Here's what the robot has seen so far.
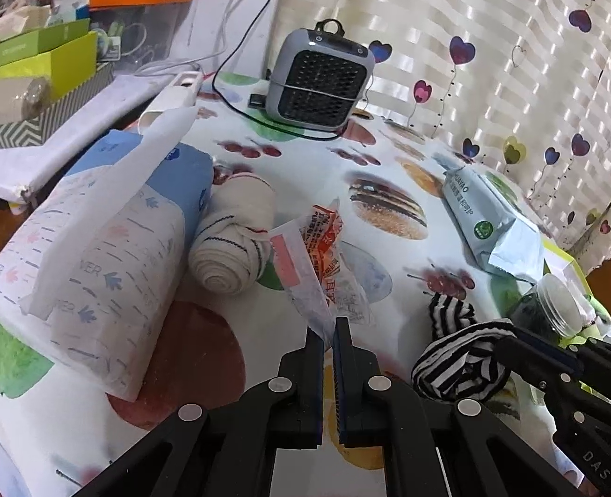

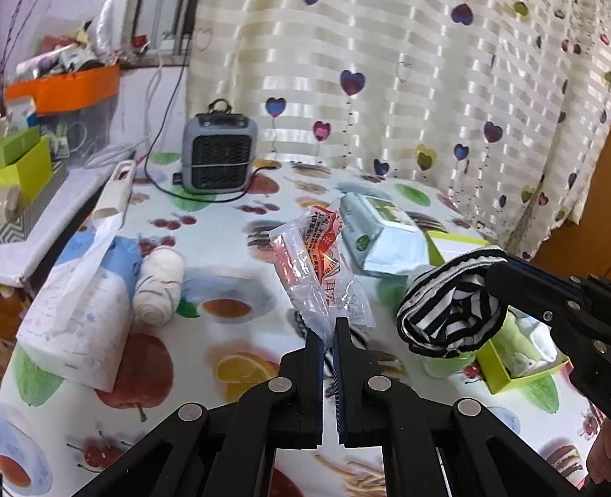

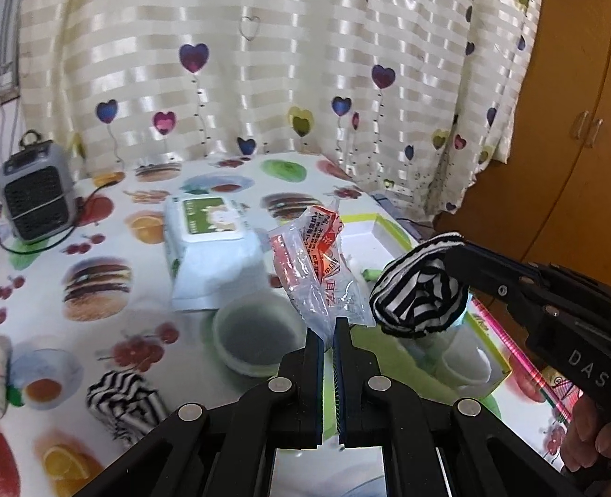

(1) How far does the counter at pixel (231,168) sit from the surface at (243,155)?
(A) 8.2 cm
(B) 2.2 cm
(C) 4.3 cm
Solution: (A)
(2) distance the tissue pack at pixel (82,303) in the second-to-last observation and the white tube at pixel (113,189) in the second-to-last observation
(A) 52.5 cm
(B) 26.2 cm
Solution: (B)
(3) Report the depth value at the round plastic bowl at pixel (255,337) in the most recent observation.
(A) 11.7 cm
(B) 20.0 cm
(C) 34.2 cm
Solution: (B)
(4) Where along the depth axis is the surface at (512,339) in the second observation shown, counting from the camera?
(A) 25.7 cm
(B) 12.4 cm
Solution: (A)
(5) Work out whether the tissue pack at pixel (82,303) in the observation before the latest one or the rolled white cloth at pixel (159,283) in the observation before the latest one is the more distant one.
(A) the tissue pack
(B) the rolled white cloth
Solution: (B)
